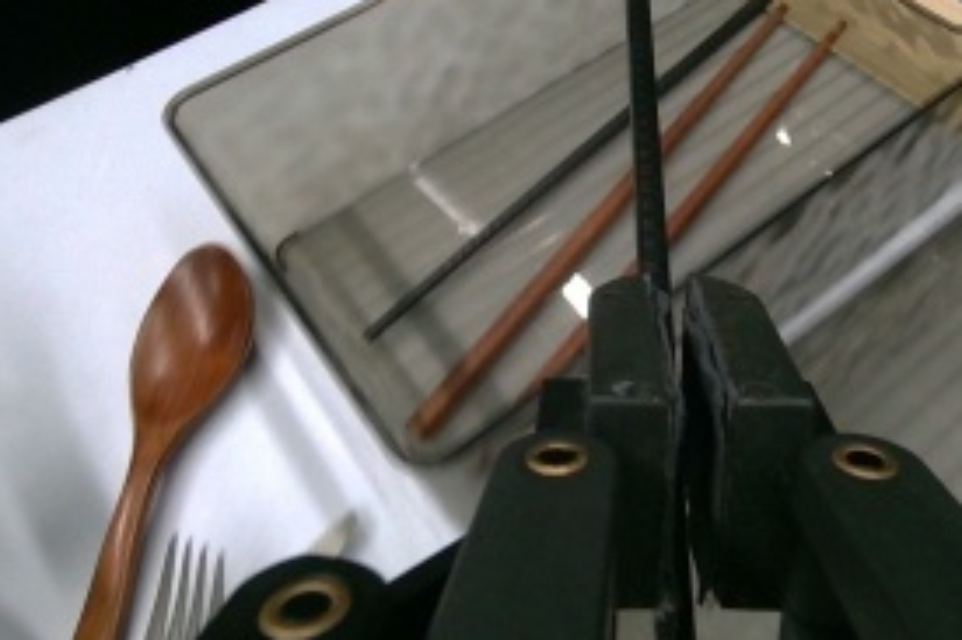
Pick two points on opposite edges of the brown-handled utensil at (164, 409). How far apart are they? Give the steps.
Real span ~ 12.1 cm
Edges: (77, 622), (229, 254)
Apparent span = sqrt((229 - 77)**2 + (622 - 254)**2) = 398 px
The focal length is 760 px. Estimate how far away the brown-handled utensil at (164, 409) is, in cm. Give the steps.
Depth = focal length * real span / apparent span = 760 * 12.1 / 398 = 23.1 cm
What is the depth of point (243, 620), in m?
0.055
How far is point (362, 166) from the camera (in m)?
0.295
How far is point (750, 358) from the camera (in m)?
0.081
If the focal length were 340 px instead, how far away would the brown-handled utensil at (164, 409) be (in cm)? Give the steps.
Depth = focal length * real span / apparent span = 340 * 12.1 / 398 = 10.3 cm
